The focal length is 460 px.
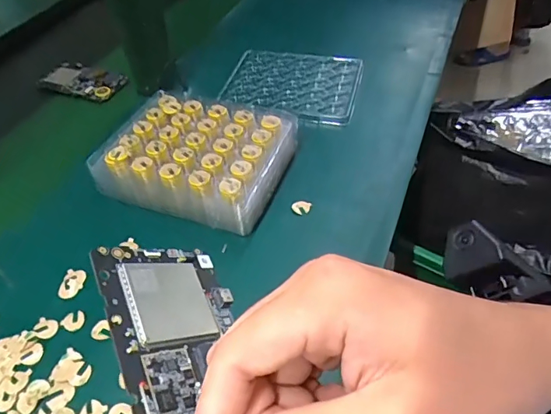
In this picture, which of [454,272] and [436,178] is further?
[436,178]

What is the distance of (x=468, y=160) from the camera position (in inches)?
21.39

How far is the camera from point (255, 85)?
594 millimetres

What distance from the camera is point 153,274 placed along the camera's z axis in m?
0.21

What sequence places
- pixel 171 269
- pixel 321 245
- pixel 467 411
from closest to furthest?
pixel 467 411 < pixel 171 269 < pixel 321 245

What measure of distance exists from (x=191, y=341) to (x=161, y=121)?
1.046 feet

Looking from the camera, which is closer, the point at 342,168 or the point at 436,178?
the point at 342,168

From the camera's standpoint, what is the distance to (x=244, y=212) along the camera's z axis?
415 mm

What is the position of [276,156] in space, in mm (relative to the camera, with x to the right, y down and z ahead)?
(1, -50, 463)

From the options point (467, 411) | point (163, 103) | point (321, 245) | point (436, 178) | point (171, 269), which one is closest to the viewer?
point (467, 411)

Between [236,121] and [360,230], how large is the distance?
0.17 meters

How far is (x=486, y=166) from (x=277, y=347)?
450 mm

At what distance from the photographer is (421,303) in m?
0.16

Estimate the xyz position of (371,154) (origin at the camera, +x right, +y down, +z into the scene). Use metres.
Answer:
(0.106, -0.058, 0.509)

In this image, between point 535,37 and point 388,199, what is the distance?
2.02m

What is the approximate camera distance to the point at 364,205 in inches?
18.00

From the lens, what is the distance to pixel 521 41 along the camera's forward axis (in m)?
2.01

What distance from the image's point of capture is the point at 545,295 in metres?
0.22

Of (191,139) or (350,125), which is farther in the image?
(350,125)

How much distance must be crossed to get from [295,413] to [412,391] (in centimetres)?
4.3

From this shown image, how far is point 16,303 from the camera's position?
38.7 centimetres

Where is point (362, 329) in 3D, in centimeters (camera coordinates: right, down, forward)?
(3.0, 4.2, 15.7)

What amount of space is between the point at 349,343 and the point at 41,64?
29.57 inches
